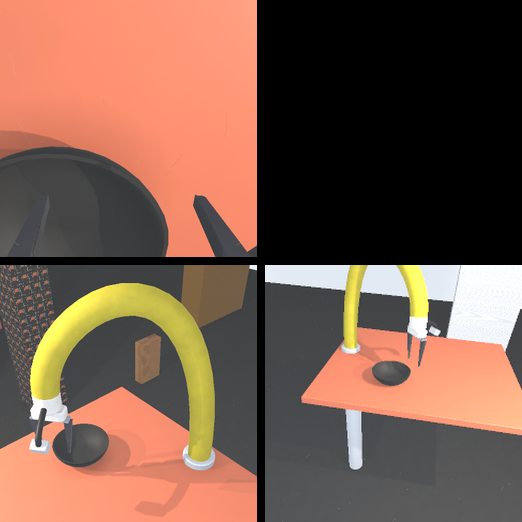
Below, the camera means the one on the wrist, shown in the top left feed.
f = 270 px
Please report how much more distance separates the camera from the bowl at (79, 223) than from the spot at pixel (242, 20). (in centimeters) by 6.1 cm
Please report how much more distance separates the camera from the spot at pixel (226, 208) than from the spot at pixel (241, 43). (in centimeters) by 6.8 cm
Please report how much more distance separates the camera from the spot at pixel (109, 218) than from the spot at pixel (97, 2). (in centimeters) by 7.5 cm
Please report how much more distance separates the camera from the spot at pixel (193, 249) than from the spot at pixel (45, 101). (in centimeters) by 8.6 cm
Please determine how far apart the spot at pixel (241, 43) and the bowl at (79, 223) are. (in centimeters) About 19.7 cm apart.
distance from the spot at pixel (242, 20) to the spot at pixel (109, 218) in centimeters? 18.7 cm or so.
